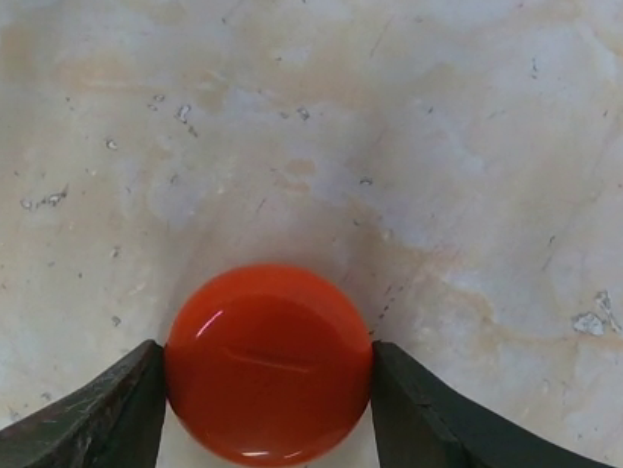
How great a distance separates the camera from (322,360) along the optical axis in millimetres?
134

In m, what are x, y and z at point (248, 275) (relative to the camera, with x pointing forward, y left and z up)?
(0.136, 0.015, -0.010)

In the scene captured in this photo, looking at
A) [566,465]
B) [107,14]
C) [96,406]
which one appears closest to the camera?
[566,465]

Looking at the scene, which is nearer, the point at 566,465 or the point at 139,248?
the point at 566,465

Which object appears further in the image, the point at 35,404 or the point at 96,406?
the point at 35,404

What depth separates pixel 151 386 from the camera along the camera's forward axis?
13.0 cm

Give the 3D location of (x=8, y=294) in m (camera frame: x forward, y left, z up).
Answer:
(0.146, 0.077, -0.015)

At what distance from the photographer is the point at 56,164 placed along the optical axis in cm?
14.3

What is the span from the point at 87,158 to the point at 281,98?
0.05 metres

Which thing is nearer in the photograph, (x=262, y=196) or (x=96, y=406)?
(x=96, y=406)

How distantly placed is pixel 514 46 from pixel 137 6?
0.289 feet

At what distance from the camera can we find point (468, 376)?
15.3 centimetres

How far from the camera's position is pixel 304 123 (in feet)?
0.47

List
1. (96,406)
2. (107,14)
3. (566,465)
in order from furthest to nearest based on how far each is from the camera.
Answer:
(107,14) → (96,406) → (566,465)

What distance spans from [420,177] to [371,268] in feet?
0.08

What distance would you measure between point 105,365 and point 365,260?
72 millimetres

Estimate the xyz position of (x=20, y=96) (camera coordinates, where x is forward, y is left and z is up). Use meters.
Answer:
(0.141, 0.069, 0.033)

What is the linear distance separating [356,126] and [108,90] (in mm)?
59

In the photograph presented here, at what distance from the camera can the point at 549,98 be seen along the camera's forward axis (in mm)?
145

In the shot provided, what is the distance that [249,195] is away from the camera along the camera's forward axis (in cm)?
14.5

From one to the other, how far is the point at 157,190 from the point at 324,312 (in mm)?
50

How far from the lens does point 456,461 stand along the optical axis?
7.9 cm

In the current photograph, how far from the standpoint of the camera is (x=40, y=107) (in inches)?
5.55
